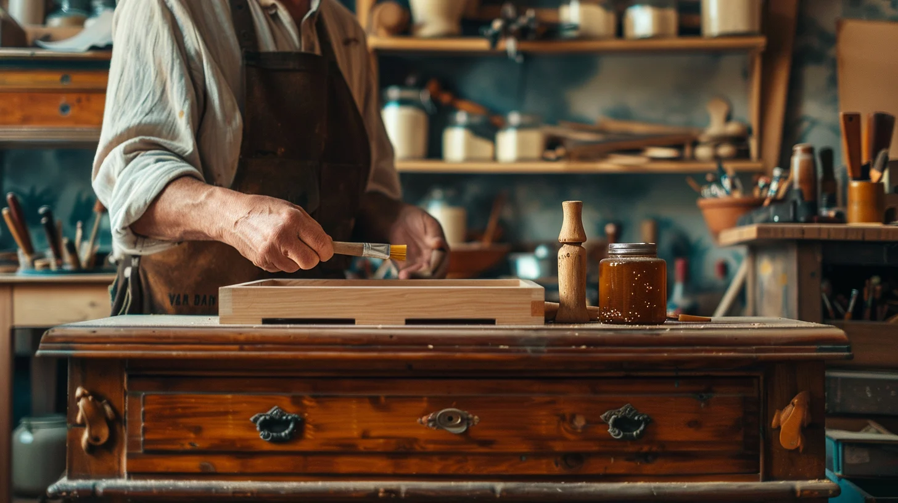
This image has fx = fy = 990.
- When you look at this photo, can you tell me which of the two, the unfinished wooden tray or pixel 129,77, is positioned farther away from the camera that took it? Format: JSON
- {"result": "pixel 129,77"}
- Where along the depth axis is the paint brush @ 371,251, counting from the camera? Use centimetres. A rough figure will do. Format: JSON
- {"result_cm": 124}
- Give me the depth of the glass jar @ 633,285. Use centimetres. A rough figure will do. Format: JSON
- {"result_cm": 114}
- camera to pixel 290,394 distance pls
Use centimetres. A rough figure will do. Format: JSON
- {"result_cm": 108}
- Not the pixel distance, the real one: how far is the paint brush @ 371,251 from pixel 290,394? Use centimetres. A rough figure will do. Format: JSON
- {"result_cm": 24}
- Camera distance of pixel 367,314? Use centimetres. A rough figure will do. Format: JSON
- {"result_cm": 111}
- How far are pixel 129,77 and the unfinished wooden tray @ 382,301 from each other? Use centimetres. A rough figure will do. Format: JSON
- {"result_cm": 52}
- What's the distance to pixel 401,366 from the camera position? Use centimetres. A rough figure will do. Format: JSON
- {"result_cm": 107}
